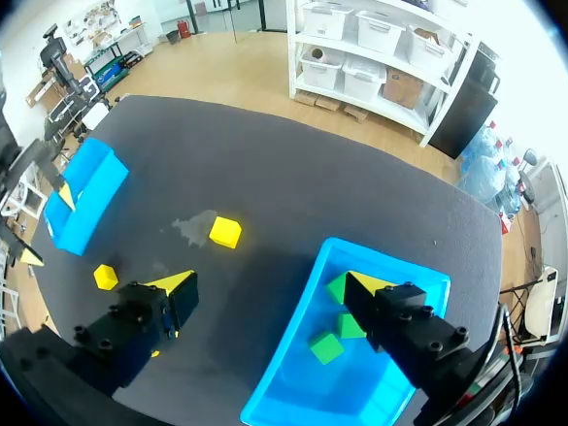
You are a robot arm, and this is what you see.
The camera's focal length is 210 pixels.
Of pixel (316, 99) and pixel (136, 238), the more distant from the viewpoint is pixel (316, 99).
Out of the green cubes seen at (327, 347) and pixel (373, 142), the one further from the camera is pixel (373, 142).
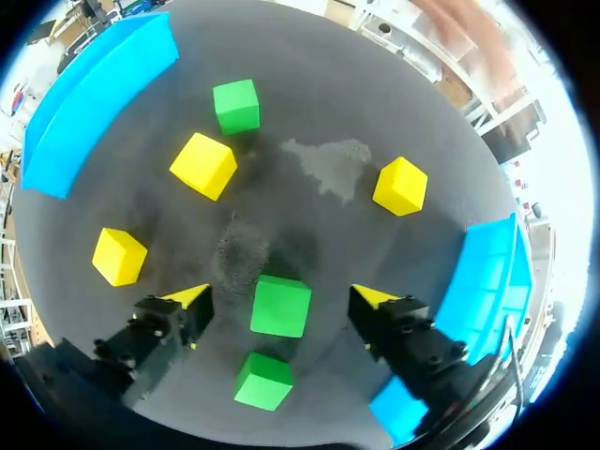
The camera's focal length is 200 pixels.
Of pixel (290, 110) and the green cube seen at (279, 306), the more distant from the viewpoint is pixel (290, 110).
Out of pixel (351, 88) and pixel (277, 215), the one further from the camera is pixel (351, 88).
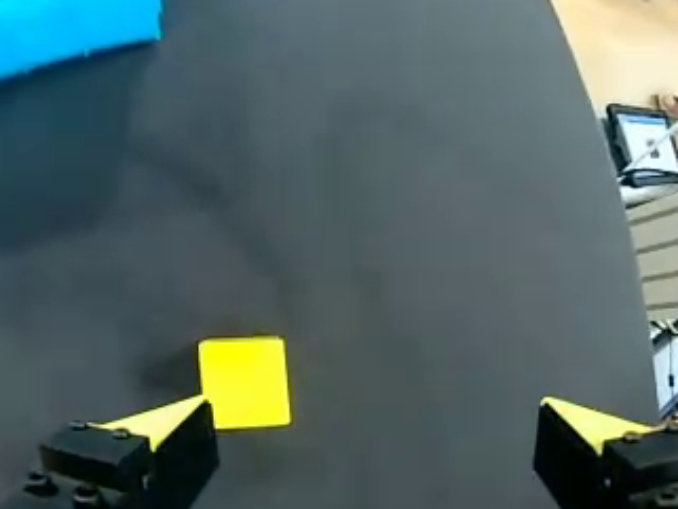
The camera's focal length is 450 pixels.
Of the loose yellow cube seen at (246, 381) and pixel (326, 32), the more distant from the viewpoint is pixel (326, 32).
